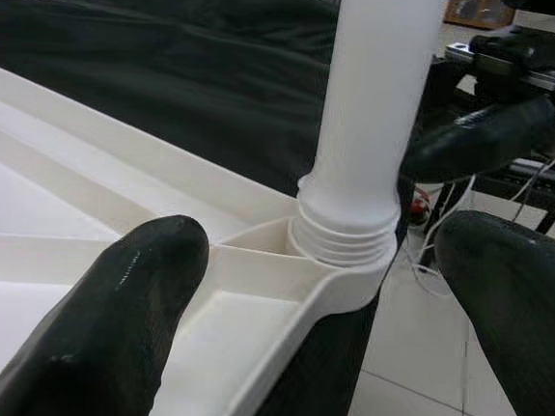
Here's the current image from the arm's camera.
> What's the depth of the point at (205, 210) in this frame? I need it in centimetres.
23.9 centimetres
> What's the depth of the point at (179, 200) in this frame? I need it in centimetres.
24.5 centimetres
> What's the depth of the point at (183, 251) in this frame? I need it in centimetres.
8.7 centimetres
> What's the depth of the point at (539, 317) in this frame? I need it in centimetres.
6.6 centimetres
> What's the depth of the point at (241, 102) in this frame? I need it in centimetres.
40.6 centimetres
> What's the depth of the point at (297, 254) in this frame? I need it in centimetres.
19.2 centimetres
